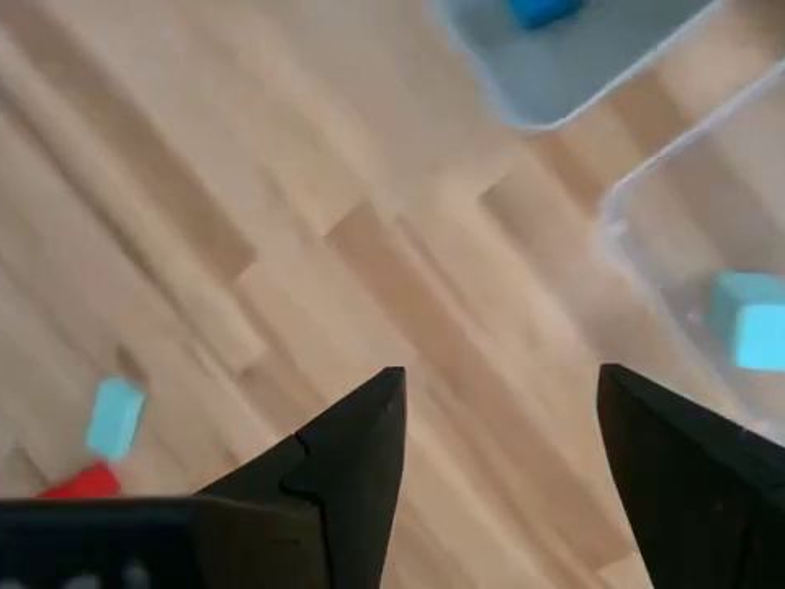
grip width for the teal block located at (x=118, y=395): 0.035 metres
the teal block located at (x=118, y=395) depth: 0.403 metres
distance between the teal cube located at (x=762, y=313) and the teal block located at (x=118, y=395): 0.434 metres
